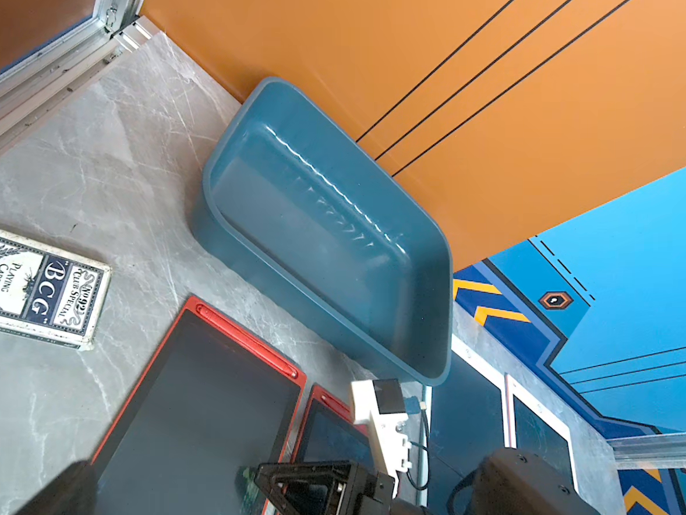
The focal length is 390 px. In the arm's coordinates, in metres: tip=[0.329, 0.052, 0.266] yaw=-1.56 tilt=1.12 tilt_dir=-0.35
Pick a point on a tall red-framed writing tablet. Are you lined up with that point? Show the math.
Tall red-framed writing tablet: at (187, 435)
Where the gripper would land if lowered straight down: (75, 497)
Error right in the picture ≈ 0.074 m
Error up in the picture ≈ 0.042 m
Picture right, in the arm's axes = (cos(yaw), sin(yaw)) = (cos(-1.56), sin(-1.56)) = (0.011, -1.000)
Picture up, in the arm's axes = (-sin(yaw), cos(yaw)) = (1.000, 0.011)
Move = error right × picture right + error up × picture up = 0.074 × (0.011, -1.000) + 0.042 × (1.000, 0.011) = (0.043, -0.074) m
Goal = tip + move = (0.329, 0.052) + (0.043, -0.074) = (0.372, -0.022) m
Length of the move = √(0.043² + (-0.074)²) = 0.086 m
Lined up (within 0.02 m)? 0.086 ≥ 0.02, so no
